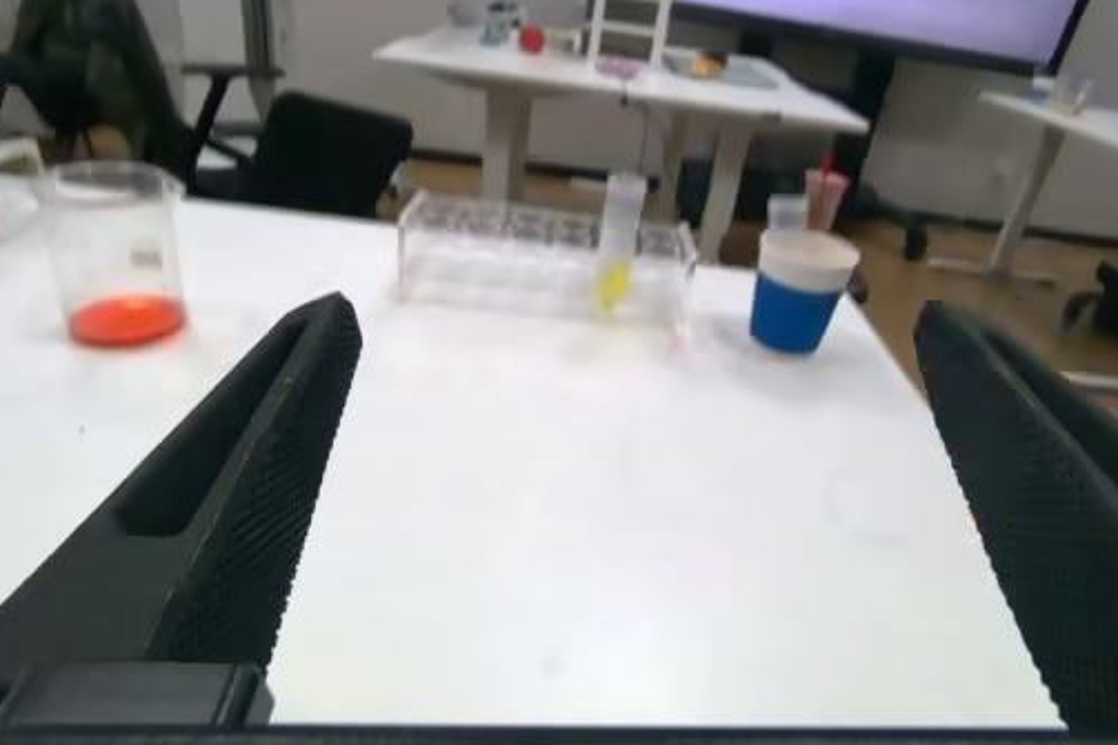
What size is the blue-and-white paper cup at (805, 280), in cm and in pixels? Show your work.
Actual size: about 10.3 cm
Endpoints: (796, 354), (812, 231)
Size in pixels = sqrt((812 - 796)^2 + (354 - 231)^2) = 124 px
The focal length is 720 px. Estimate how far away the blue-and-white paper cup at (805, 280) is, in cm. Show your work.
Distance from the camera = focal length * actual size / size in pixels = 720 * 10.3 / 124 = 59.8 cm
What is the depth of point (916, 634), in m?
0.362
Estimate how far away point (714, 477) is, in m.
0.451
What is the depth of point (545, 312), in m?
0.610
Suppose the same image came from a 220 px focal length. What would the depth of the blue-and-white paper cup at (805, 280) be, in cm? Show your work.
Distance from the camera = focal length * actual size / size in pixels = 220 * 10.3 / 124 = 18.3 cm
